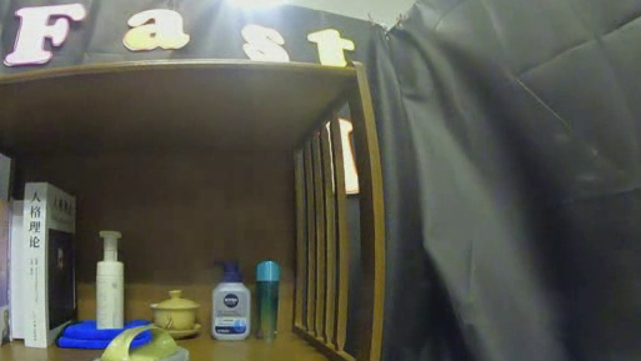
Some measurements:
Range to point x=69, y=306? Round it. Don't use digits.
fifty-four centimetres
how much further is point x=80, y=109 than point x=103, y=70 from the cam
Round it. Don't use digits.
eight centimetres
What's the z-distance of point x=0, y=123 from the camera? Round it. Don't use digits.
forty-six centimetres
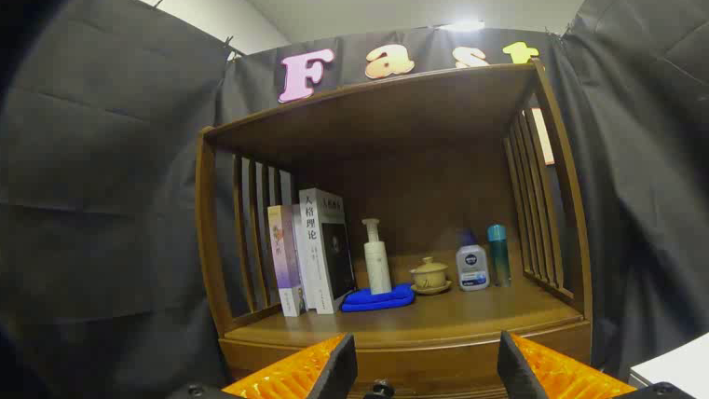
Range to the teal bottle at pixel x=498, y=252? Round it. Don't use digits.
fifty-four centimetres
how much further is point x=306, y=38 than the white pump bottle at pixel x=375, y=256 from the cam
Round it. Don't use digits.
two hundred twenty-five centimetres
What's the z-distance of the dark round knob at pixel x=379, y=396 from the camera? Round it. Don't use digits.
thirty centimetres
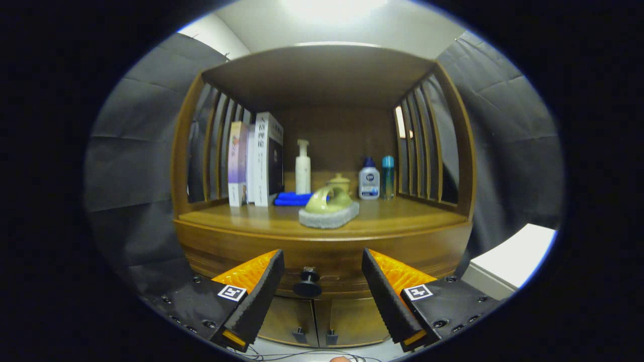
Range to the white pump bottle at pixel x=302, y=168? Round it. Don't use digits.
forty-five centimetres
What's the z-distance of the wooden cabinet at pixel x=322, y=251 from the camera? Round it. Don't use digits.
twenty centimetres
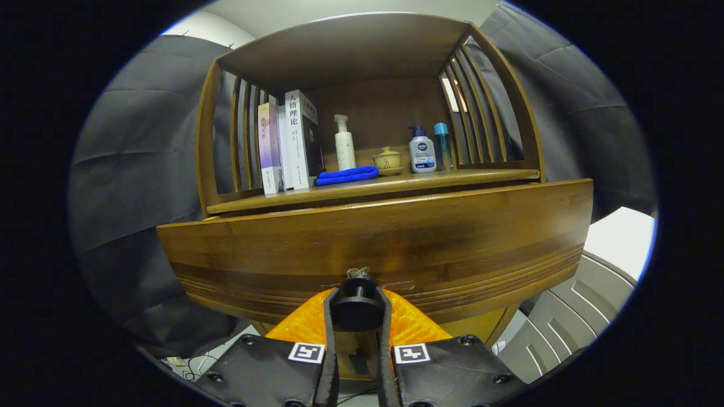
Range to the blue-capped lotion bottle at pixel x=422, y=151? Round it. Don't use digits.
forty-seven centimetres
What's the z-distance of the folded blue cloth at pixel x=347, y=175 from the camera? Round it. Don't use digits.
forty-three centimetres
